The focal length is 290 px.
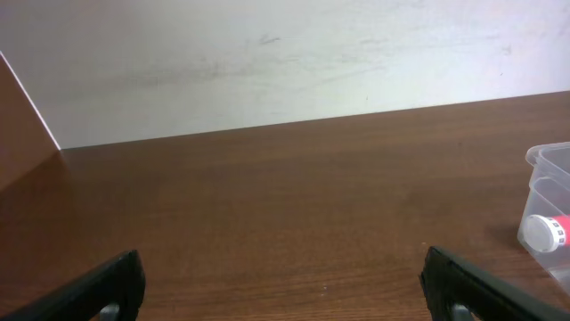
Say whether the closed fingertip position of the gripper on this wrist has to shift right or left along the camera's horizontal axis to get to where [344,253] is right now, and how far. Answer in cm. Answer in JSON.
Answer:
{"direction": "right", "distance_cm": 6.3}

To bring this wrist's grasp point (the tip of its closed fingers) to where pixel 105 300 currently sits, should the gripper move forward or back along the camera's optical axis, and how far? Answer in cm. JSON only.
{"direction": "back", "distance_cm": 2.0}

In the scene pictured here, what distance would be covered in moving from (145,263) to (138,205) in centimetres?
13.1

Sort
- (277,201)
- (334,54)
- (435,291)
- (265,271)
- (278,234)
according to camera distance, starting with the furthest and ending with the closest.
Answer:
1. (334,54)
2. (277,201)
3. (278,234)
4. (265,271)
5. (435,291)

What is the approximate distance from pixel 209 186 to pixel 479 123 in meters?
0.493

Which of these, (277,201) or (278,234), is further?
(277,201)

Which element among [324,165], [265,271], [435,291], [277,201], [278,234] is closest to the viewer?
[435,291]

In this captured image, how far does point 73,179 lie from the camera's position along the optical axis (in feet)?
1.760

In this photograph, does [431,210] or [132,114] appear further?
[132,114]

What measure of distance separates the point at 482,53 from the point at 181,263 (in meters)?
0.646

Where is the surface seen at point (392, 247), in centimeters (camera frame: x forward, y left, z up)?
(30.8, -11.4, -9.2)

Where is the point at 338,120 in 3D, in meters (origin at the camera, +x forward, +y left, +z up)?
(0.614, -0.112, 0.086)

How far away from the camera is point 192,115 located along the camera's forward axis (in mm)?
634

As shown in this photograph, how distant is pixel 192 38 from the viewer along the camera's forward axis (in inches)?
21.86

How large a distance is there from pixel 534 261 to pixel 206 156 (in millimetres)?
487

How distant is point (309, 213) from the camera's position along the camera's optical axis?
372 mm

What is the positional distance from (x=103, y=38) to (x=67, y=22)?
67 millimetres

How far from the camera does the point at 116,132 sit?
2.153 ft

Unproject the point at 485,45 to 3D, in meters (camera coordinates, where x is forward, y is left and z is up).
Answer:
(0.554, -0.387, 0.226)

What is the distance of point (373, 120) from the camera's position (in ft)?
1.946

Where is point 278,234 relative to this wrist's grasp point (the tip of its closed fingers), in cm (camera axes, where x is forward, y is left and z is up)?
(25.2, 0.8, -5.3)

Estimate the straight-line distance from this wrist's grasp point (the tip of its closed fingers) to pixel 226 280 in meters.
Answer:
0.230

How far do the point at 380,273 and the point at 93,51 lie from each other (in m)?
0.645

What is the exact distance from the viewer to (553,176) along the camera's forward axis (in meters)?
0.237

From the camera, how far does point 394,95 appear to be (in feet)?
1.996

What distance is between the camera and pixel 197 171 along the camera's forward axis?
50.3 centimetres
